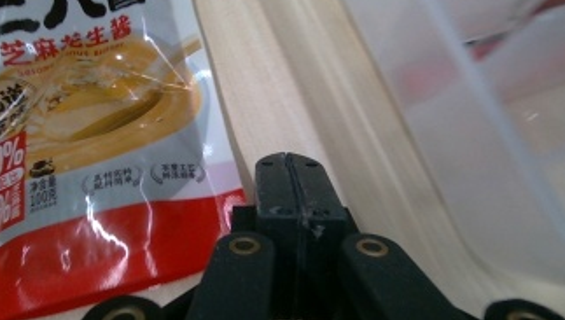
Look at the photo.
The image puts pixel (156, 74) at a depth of 12.7 centimetres.
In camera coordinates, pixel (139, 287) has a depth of 10.9 centimetres.
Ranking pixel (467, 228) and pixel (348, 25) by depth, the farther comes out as pixel (348, 25).
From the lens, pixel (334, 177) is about 12.9 centimetres away.
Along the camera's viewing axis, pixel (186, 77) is 13.1 centimetres out.
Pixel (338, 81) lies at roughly 14.0 centimetres from the camera.
